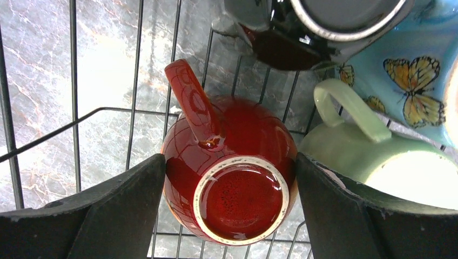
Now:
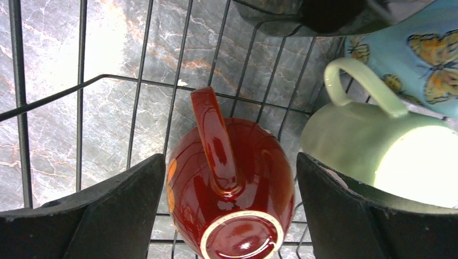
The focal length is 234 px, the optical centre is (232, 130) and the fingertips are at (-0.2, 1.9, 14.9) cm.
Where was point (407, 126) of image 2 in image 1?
[392, 150]
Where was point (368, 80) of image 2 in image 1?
[351, 103]
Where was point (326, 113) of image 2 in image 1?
[319, 134]
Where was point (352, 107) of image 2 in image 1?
[344, 128]
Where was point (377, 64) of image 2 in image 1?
[362, 85]
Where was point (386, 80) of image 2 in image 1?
[372, 102]
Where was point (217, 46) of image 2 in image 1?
[204, 74]
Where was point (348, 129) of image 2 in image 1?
[338, 150]
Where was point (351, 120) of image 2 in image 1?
[341, 141]
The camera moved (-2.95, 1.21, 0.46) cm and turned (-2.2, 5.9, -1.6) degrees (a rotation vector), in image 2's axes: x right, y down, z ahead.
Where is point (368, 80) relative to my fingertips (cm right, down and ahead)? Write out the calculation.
Match in image 1: (351, 103)
Lens distortion: small
Corrected for the turn = (351, 103) rotated by (2.2, -5.9, 1.6) degrees = (323, 98)
Disparity in x = 323 - 368 = -45 px
Pixels from centre = 323 - 232 = 91 px
Depth = (focal length * move right - pixels from centre * move ahead) / disparity = (234 * (-2.95) - 91 * 0.46) / (-45) = (-690.3 - 41.86) / (-45) = -732.16 / (-45) = 16.3 cm
Right of the camera = (x - centre x) * depth / focal length = (368 - 232) * 16.3 / 234 = 9.5 cm
Down from the camera = (y - centre y) * depth / focal length = (80 - 130) * 16.3 / 234 = -3.5 cm
Offset = (right, down, depth) - fingertips = (9.5, -3.5, 16.3) - (-0.2, 1.9, 14.9) = (9.7, -5.4, 1.4) cm
Would closing now pinch that exact spot? no
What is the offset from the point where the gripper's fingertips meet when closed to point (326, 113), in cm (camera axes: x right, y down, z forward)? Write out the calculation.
Match in image 1: (319, 134)
Lens distortion: small
Corrected for the turn = (319, 134) rotated by (2.2, -5.9, 1.6) degrees = (292, 127)
Disparity in x = 292 - 326 = -34 px
Pixels from centre = 292 - 232 = 60 px
Depth = (focal length * move right - pixels from centre * move ahead) / disparity = (234 * (-2.95) - 60 * 0.46) / (-34) = (-690.3 - 27.6) / (-34) = -717.9 / (-34) = 21.1 cm
Right of the camera = (x - centre x) * depth / focal length = (326 - 232) * 21.1 / 234 = 8.5 cm
Down from the camera = (y - centre y) * depth / focal length = (113 - 130) * 21.1 / 234 = -1.5 cm
Offset = (right, down, depth) - fingertips = (8.5, -1.5, 21.1) - (-0.2, 1.9, 14.9) = (8.7, -3.4, 6.2) cm
Would closing now pinch that exact spot? no
